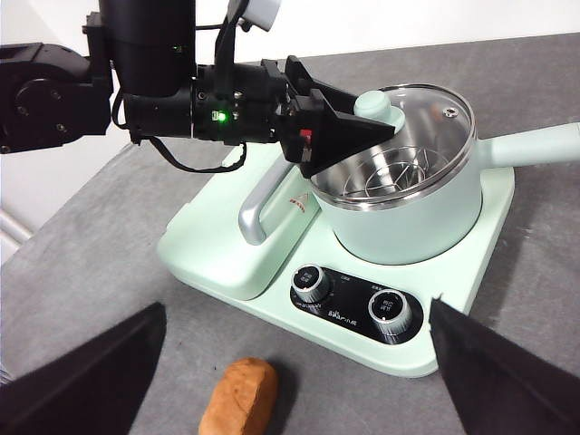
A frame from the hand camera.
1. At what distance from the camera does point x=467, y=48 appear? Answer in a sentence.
In camera coordinates, point x=467, y=48 has a depth of 67.9 cm.
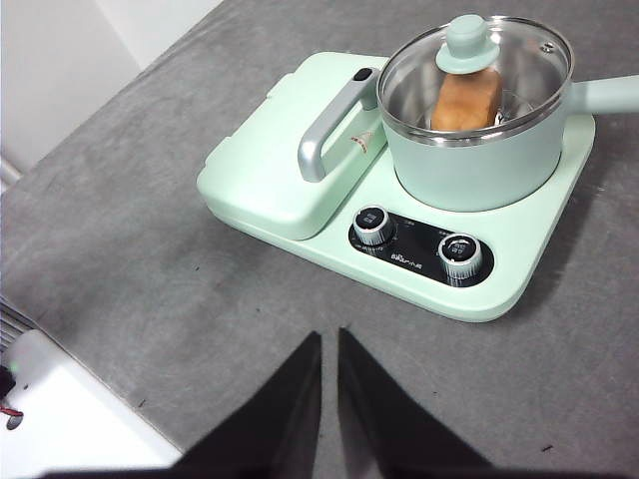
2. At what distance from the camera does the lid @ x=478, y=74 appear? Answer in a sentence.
In camera coordinates, the lid @ x=478, y=74 has a depth of 36.4 cm.
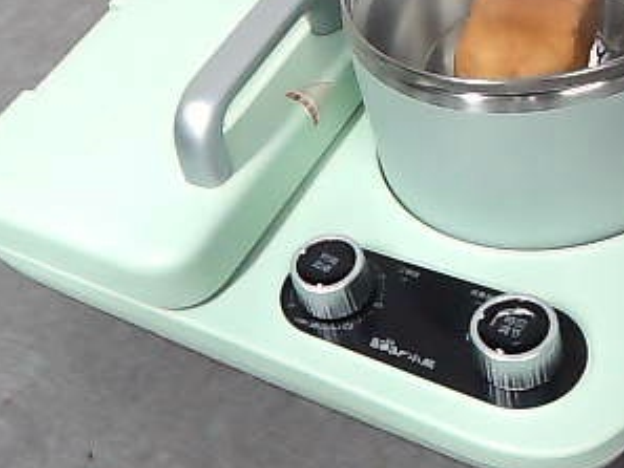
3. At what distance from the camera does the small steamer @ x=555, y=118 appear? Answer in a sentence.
In camera coordinates, the small steamer @ x=555, y=118 has a depth of 35.7 cm.
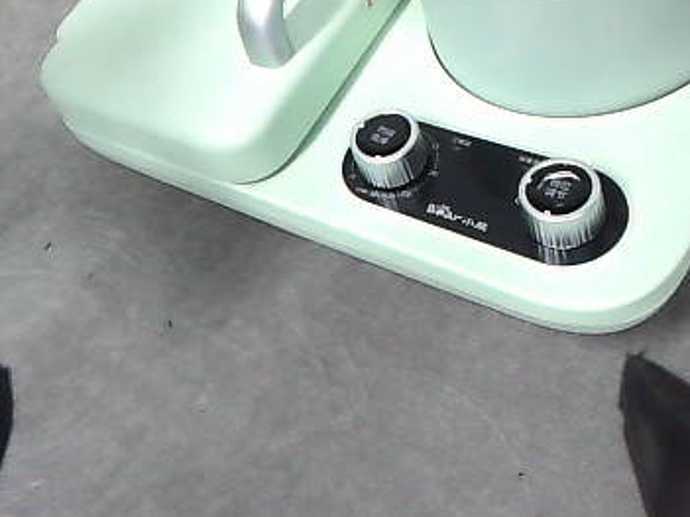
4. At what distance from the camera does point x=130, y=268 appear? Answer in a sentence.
In camera coordinates, point x=130, y=268 has a depth of 50.4 cm.
